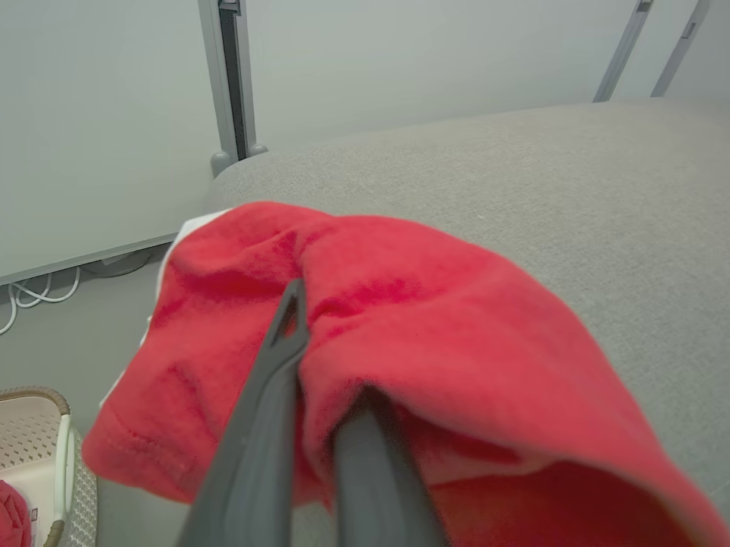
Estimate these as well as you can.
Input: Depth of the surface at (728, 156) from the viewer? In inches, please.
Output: 21.4 inches
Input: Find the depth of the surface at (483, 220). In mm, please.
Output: 355 millimetres
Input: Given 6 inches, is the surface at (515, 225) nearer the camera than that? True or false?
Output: False
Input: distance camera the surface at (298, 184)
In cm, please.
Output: 40.0 centimetres
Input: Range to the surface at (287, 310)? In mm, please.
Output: 87 millimetres
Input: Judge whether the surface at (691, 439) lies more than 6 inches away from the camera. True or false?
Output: True
